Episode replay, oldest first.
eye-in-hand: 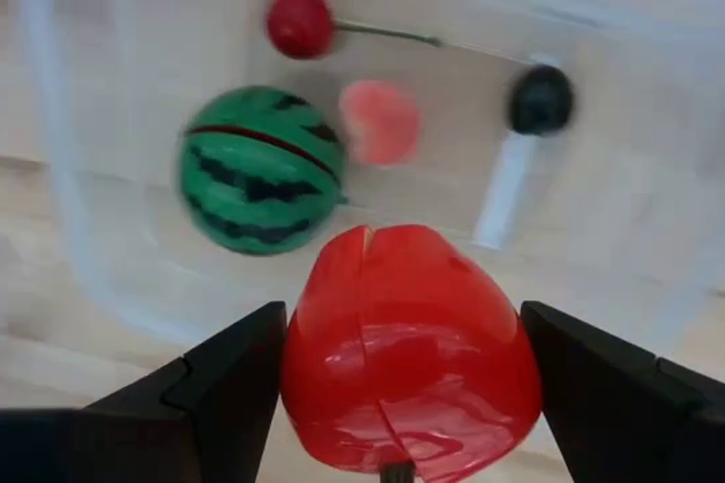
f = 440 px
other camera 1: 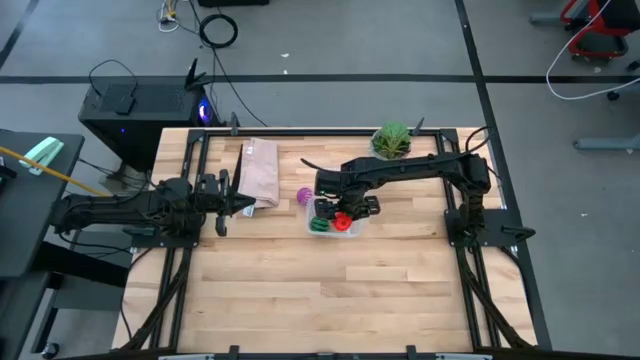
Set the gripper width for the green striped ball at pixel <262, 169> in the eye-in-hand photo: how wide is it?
Probably around 2 inches.
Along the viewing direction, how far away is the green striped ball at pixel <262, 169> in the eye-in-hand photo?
Depth: 5 inches.
